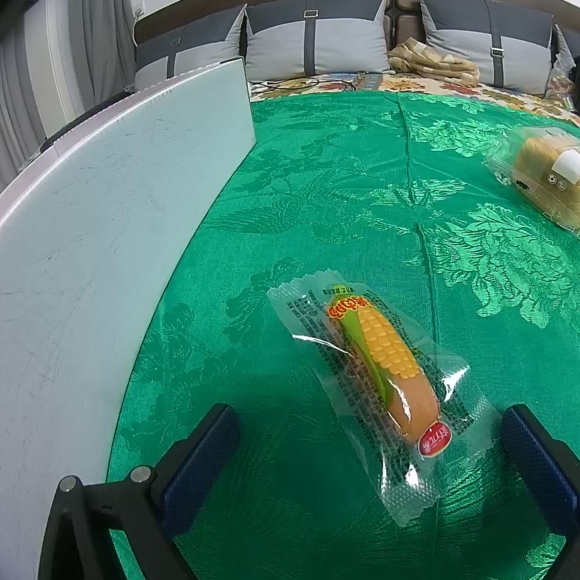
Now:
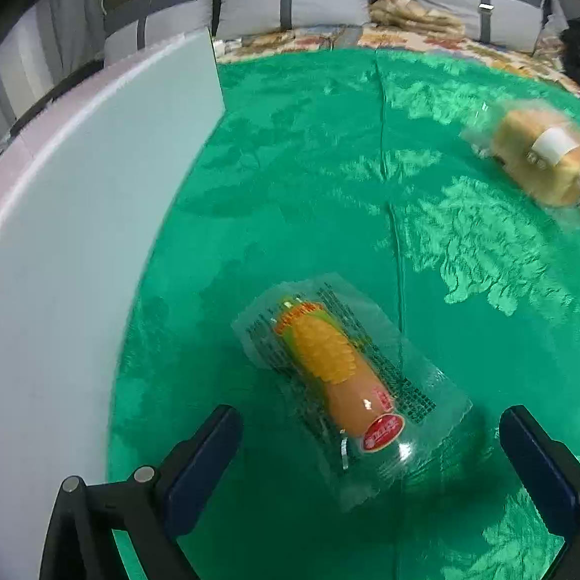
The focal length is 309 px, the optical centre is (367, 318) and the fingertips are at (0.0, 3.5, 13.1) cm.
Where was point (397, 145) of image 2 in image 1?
[424, 175]
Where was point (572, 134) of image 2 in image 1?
out of view
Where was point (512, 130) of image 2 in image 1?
[532, 155]
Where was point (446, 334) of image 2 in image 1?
[480, 346]
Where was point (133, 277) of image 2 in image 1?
[159, 286]
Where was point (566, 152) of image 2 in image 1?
out of view
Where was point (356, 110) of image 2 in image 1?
[382, 144]
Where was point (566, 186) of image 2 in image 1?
out of view
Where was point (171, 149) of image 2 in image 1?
[205, 168]
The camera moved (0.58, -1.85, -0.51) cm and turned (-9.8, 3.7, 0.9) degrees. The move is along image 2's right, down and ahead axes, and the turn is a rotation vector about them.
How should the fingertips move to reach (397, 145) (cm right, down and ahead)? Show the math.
In image 1: (424, 175)
Lens distortion: too large to triangulate
Estimated depth ≈ 20.5 cm
Right of the camera ≈ 2.3 cm
Down from the camera ≈ -13.0 cm
Offset = (right, down, depth) - fingertips = (2.3, -13.0, 20.5) - (0.0, 3.5, 13.1) = (2.3, -16.5, 7.4) cm
Between the fingers? no
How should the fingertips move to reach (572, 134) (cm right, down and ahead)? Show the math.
In image 1: out of view, so can't triangulate
Estimated depth ≈ 15.0 cm
Right of the camera ≈ 14.3 cm
Down from the camera ≈ -12.9 cm
Offset = (right, down, depth) - fingertips = (14.3, -12.9, 15.0) - (0.0, 3.5, 13.1) = (14.3, -16.4, 1.9) cm
Between the fingers? no
